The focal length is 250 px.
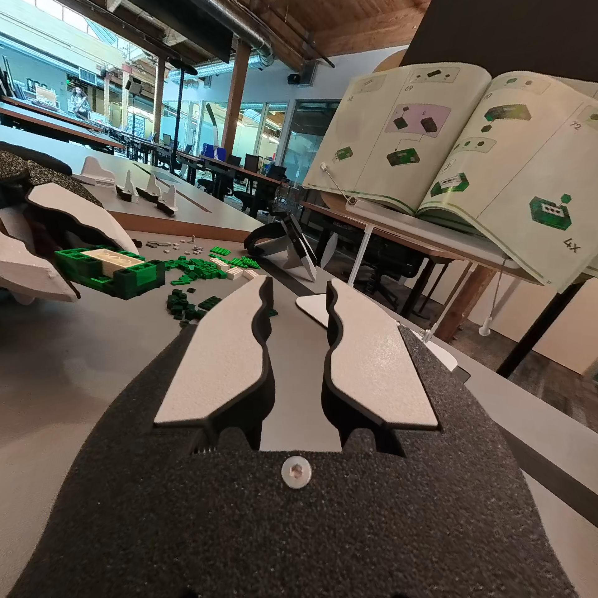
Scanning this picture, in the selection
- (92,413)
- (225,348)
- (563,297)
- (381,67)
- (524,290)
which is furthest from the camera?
(524,290)

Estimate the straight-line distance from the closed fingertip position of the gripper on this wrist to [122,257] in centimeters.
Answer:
11.6

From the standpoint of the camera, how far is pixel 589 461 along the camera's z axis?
26.3cm

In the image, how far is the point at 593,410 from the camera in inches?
77.65

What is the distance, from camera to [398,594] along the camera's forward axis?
0.036 meters

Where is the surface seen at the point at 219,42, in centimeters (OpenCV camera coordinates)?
(-131.7, -424.3, 415.1)

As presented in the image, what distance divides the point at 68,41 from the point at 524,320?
8678 millimetres

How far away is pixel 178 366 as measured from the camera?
7.6cm

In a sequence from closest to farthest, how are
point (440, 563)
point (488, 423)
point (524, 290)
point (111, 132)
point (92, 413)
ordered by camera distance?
1. point (440, 563)
2. point (488, 423)
3. point (92, 413)
4. point (524, 290)
5. point (111, 132)

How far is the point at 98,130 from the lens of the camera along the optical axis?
9.357ft

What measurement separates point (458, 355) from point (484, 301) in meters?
3.345

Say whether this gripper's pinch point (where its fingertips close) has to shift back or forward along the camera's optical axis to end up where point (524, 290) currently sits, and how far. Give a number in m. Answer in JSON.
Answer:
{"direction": "forward", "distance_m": 2.738}

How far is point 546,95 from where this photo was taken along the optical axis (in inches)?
9.92

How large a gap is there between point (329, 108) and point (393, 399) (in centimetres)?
588.7

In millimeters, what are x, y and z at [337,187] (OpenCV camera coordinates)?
(55, -161, 362)

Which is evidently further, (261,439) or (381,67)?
(381,67)

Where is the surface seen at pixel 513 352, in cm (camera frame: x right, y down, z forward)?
(98.9, 24.6, 115.5)

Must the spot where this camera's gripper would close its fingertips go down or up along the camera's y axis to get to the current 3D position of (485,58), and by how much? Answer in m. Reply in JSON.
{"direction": "up", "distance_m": 0.271}

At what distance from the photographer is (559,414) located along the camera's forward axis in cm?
33.1

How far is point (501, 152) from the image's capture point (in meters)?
0.248

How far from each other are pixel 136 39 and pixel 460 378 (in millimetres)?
7726

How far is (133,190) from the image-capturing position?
526mm

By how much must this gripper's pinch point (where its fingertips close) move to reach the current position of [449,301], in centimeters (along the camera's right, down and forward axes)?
(21.2, 1.3, 21.1)

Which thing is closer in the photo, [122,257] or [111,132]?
[122,257]

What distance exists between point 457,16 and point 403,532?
510 millimetres

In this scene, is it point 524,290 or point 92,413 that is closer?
point 92,413

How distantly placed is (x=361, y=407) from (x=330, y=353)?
0.021m
